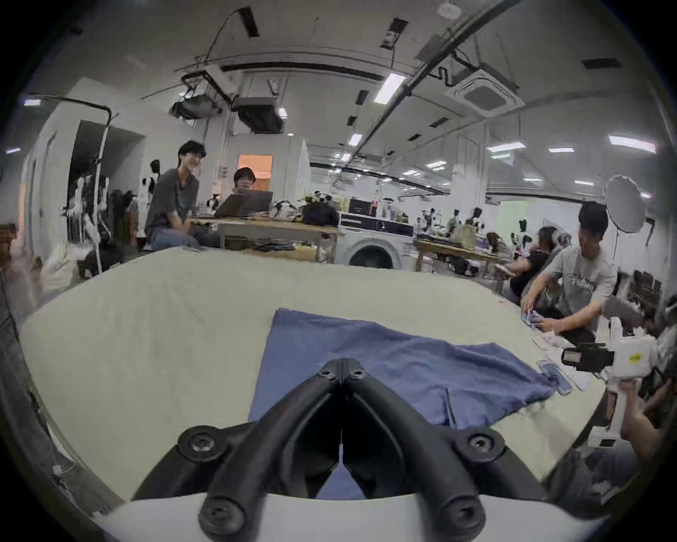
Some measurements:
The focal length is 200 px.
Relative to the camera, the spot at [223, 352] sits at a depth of 0.33 meters.
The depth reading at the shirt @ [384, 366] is 0.36 meters.
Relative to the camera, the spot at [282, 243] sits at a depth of 1.98 meters.
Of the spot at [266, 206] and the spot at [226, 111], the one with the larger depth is the spot at [226, 111].
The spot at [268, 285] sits 0.68 meters from the camera.
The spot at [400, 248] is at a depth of 1.47 meters.
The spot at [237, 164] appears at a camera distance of 5.15 meters.
